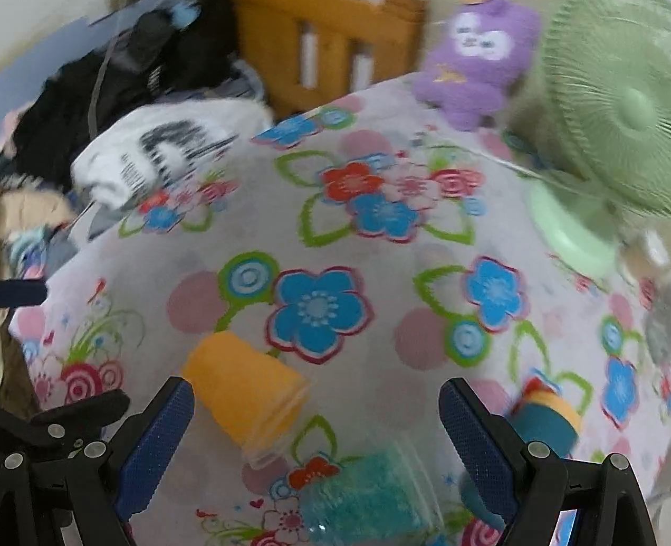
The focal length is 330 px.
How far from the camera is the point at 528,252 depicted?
328mm

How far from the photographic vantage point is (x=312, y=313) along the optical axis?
0.27 meters

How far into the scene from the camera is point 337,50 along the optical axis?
55.6 cm

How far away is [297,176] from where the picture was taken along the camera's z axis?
0.34 metres

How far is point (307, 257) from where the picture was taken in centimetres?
29.9

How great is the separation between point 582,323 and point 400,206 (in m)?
0.26

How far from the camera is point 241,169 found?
0.34m

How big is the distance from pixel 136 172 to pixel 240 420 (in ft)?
1.43

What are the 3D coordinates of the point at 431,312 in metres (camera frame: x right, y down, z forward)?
(0.087, 0.035, 0.284)

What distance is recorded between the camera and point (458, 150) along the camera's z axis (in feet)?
1.29

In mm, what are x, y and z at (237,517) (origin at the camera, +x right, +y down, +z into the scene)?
(-73, 189, 190)

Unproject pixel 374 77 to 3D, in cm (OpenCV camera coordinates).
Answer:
(7.9, -37.0, 53.1)

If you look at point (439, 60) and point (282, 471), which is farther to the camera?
point (439, 60)

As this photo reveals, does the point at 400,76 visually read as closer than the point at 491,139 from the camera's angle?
No

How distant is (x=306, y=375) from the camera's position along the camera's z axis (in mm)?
250

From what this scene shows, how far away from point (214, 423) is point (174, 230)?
19.3 cm

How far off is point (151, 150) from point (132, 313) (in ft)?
1.08

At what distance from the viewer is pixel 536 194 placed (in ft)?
1.18

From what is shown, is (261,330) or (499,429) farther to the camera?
(261,330)

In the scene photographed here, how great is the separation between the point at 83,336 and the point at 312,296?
0.23 meters

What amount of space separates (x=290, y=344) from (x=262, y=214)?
0.445ft

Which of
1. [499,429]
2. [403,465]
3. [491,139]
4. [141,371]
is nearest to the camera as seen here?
[499,429]

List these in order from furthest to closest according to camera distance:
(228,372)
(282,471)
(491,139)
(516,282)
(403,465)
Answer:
(491,139), (516,282), (282,471), (228,372), (403,465)
